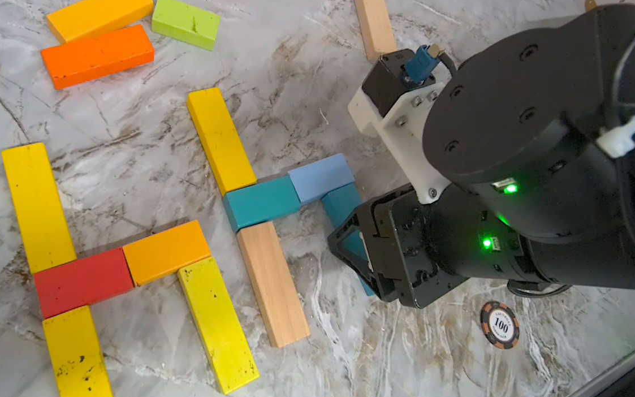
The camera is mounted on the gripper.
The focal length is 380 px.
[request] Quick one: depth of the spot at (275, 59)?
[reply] about 39.1cm
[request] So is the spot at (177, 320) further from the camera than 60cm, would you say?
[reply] no
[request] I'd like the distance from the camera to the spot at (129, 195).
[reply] about 27.9cm
